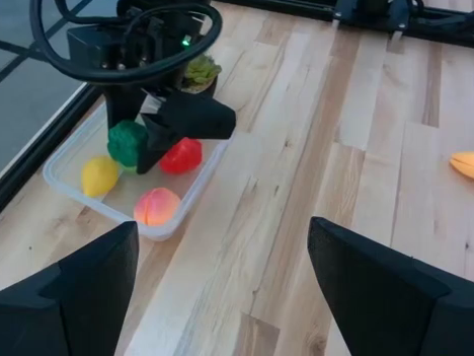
> To line up with the lemon, should the gripper slide right or left?
left
> Is the gap between the gripper fingertips and the potted plant larger than 6in, measured in a straight line?
yes
> Image-space vertical direction needed to move the lemon onto the potted plant: up or down?
up
